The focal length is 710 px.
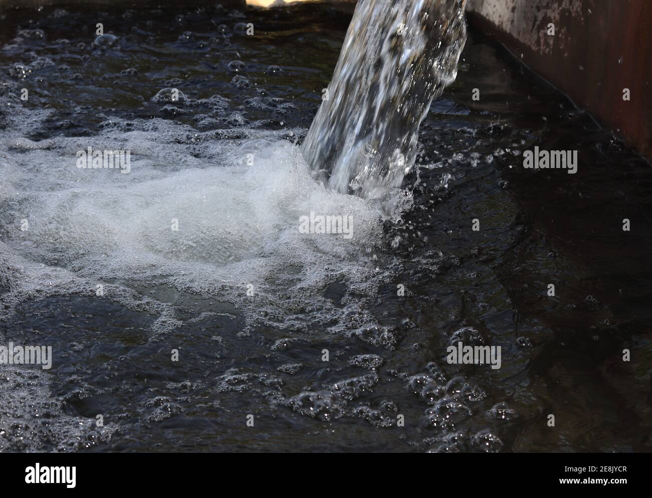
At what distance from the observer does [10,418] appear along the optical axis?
2.37 meters

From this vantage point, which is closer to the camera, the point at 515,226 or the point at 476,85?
the point at 515,226

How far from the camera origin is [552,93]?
5152mm

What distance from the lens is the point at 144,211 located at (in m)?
3.66

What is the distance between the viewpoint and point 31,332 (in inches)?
110

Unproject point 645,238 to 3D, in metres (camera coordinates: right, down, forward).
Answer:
(1.56, -0.05, 3.48)

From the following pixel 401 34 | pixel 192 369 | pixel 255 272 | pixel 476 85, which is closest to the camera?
pixel 192 369

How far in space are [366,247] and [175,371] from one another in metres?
1.16

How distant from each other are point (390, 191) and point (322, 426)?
1.78 meters

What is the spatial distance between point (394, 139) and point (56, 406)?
7.52 feet

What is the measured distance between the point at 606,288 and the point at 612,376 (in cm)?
61

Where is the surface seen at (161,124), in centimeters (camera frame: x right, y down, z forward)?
(-106, -81, 461)

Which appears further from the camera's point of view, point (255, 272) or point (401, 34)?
point (401, 34)

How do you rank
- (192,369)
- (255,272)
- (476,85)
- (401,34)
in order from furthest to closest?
1. (476,85)
2. (401,34)
3. (255,272)
4. (192,369)

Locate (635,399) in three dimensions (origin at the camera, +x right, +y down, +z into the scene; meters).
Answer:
(1.08, 0.52, 2.49)

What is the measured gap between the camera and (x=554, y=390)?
2.52 m

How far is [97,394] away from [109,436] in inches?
9.0

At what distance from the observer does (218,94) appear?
197 inches

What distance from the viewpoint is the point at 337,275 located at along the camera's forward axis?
318 centimetres

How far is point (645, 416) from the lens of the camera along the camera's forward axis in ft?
7.89

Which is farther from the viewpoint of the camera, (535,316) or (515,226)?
(515,226)

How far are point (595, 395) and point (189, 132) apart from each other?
300 centimetres

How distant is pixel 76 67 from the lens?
17.5ft
